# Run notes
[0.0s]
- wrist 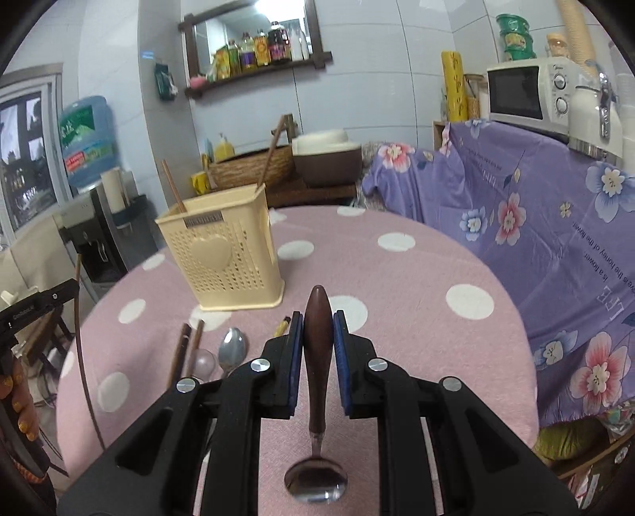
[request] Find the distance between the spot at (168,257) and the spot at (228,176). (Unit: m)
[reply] Close to 0.435 m.
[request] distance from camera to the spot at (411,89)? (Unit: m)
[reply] That's 0.970 m.
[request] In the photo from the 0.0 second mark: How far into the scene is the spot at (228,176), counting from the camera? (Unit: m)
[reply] Estimated at 0.840 m.
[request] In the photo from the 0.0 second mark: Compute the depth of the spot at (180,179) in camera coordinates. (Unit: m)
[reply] 1.010 m, roughly.
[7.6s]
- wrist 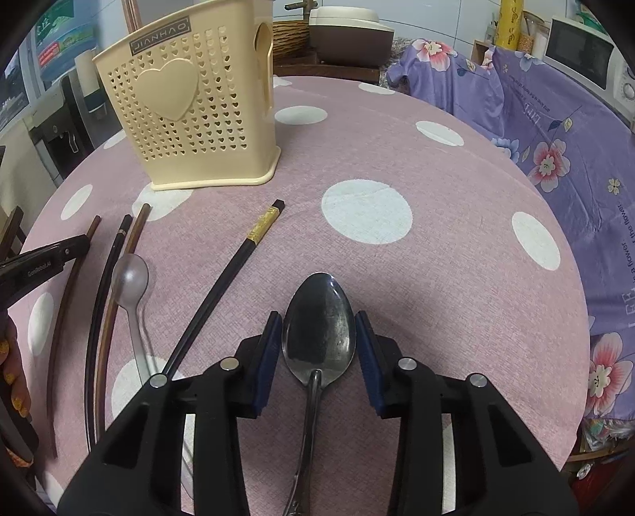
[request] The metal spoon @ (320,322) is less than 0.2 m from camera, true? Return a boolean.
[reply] True
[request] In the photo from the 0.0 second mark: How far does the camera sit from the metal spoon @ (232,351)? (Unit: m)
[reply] Approximately 0.253 m.
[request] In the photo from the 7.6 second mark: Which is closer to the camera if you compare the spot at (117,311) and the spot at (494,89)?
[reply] the spot at (117,311)
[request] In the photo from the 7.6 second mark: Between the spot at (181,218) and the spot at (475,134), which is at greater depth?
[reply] the spot at (475,134)
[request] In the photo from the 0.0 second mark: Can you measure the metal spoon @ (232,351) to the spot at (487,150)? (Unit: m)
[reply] Just about 0.933 m.
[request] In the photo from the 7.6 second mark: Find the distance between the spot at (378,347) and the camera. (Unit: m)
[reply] It's 0.087 m away.
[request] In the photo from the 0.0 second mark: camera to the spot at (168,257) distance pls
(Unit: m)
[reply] About 0.529 m.
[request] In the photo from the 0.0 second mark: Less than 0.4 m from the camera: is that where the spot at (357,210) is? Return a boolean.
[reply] False
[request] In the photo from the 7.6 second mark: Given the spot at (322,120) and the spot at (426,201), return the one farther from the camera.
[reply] The spot at (322,120) is more distant.
